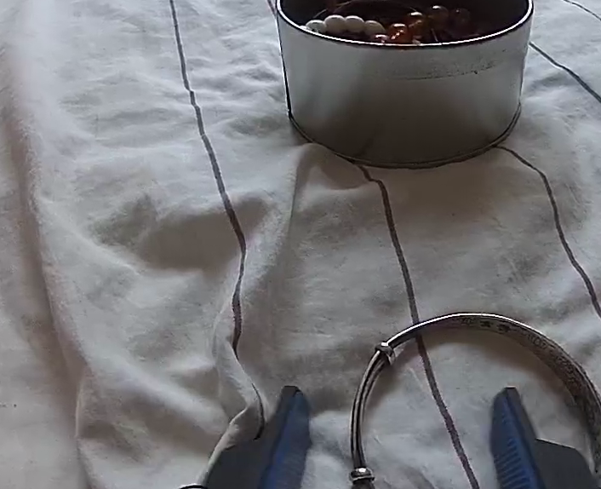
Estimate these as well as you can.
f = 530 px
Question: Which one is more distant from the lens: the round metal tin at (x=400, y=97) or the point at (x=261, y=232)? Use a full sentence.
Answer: Ranking the round metal tin at (x=400, y=97) and the point at (x=261, y=232) by depth, the farther comes out as the round metal tin at (x=400, y=97).

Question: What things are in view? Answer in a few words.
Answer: Round tin, beads, metal bangle, striped cloth, gripper jaws

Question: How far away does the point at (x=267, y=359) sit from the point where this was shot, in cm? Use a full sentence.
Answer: Along the camera's viewing axis, the point at (x=267, y=359) is 12.3 cm out.

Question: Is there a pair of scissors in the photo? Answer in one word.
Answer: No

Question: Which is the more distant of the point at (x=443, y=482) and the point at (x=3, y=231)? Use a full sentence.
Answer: Of the pair the point at (x=443, y=482) and the point at (x=3, y=231), the one farther out is the point at (x=3, y=231).

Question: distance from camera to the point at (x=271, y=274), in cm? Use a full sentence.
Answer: By my estimate, the point at (x=271, y=274) is 13.3 cm from the camera.

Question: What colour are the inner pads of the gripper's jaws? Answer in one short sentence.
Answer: The gripper's inner pads are blue.

